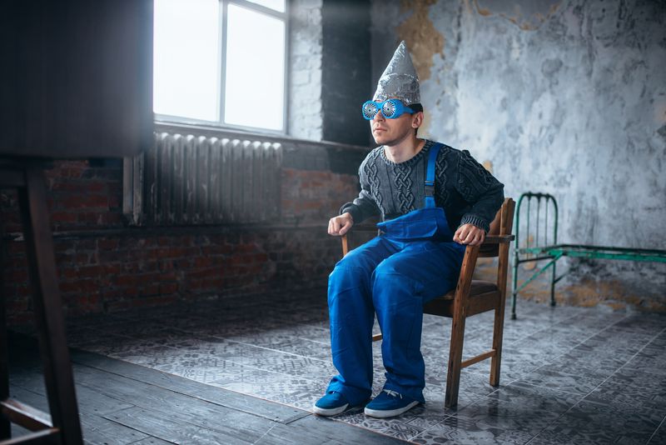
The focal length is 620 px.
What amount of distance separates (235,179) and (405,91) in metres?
2.46

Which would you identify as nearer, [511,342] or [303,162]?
[511,342]

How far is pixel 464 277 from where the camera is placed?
229 cm

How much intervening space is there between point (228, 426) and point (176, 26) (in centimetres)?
345

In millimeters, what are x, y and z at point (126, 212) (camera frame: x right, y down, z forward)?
(-1336, -62, 3990)

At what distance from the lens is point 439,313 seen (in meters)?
2.34

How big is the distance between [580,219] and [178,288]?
3.10 meters

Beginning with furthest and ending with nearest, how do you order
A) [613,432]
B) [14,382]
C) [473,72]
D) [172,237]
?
1. [473,72]
2. [172,237]
3. [14,382]
4. [613,432]

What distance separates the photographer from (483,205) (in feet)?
7.74

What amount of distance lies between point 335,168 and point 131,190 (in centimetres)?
220

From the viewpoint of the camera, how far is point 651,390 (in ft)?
8.55

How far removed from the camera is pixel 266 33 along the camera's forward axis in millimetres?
5484

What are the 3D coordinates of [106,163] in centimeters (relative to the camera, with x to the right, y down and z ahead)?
(-53, -14, 144)

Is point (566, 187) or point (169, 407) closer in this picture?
point (169, 407)

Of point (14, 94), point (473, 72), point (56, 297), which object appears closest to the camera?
point (14, 94)

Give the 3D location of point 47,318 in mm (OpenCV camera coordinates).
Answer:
(-603, 203, 1299)

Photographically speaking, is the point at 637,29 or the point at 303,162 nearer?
the point at 637,29

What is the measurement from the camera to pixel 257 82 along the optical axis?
5.41m

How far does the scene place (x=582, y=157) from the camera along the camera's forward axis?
480cm

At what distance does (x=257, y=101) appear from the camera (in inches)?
213

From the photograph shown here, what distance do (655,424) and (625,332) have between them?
1841 mm

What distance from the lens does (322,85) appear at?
18.4 ft

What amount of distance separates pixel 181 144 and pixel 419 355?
105 inches
